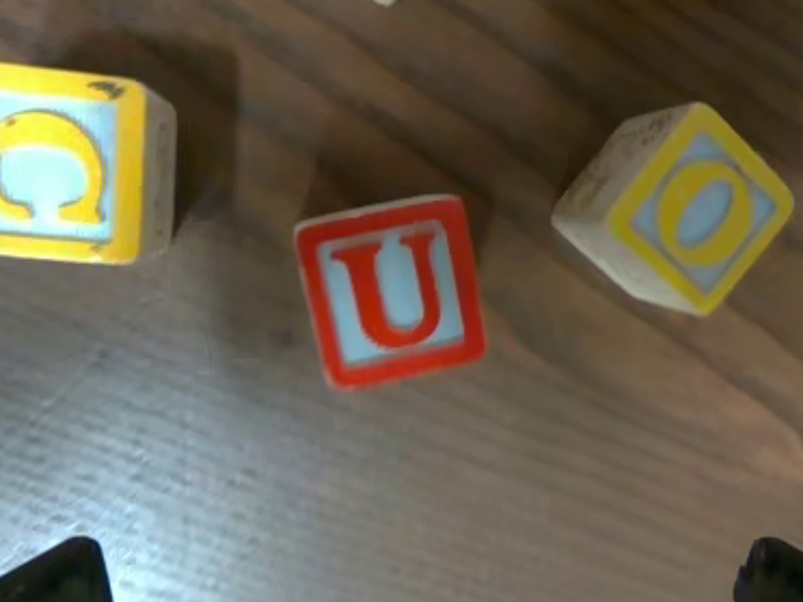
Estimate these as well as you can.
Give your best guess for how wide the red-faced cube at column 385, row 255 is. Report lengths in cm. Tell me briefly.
About 3.0 cm across.
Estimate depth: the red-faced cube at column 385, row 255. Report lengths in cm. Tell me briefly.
The camera is 12.2 cm from the red-faced cube at column 385, row 255.
